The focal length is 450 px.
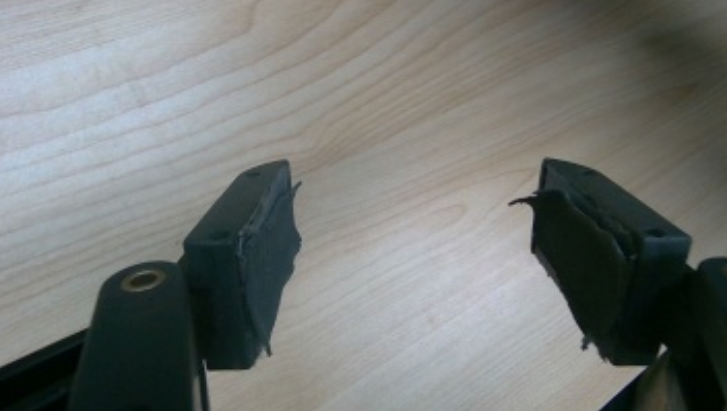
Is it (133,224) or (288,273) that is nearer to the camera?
(288,273)

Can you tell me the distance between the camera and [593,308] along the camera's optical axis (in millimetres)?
84

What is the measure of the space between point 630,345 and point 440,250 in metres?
0.139

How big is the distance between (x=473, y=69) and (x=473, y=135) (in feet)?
0.123

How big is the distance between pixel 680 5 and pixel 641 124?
10.3 centimetres

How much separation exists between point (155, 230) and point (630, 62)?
11.18 inches

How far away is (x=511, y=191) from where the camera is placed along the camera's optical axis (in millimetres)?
233

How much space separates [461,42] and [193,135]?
0.477ft

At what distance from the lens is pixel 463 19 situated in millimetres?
241

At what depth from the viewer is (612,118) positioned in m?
0.260

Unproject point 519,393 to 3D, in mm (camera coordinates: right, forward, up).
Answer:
(77, 217, -92)

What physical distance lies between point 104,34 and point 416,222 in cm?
15.8

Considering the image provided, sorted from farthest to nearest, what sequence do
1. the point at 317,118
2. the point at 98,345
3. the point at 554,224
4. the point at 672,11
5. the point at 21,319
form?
the point at 672,11 > the point at 317,118 > the point at 21,319 > the point at 554,224 > the point at 98,345

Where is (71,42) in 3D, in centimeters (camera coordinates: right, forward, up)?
(-11.9, 18.7, 6.7)

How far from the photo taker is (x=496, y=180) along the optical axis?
23.1 centimetres

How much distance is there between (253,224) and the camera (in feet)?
0.275

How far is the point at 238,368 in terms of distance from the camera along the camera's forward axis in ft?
0.274

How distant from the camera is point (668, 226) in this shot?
2.90 inches

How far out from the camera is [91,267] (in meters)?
0.177

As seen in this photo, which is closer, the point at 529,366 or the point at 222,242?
the point at 222,242

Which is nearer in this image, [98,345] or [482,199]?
[98,345]

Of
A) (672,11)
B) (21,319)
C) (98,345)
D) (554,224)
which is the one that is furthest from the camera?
(672,11)

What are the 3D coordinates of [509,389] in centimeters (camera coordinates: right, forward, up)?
(7.1, 21.6, -9.0)
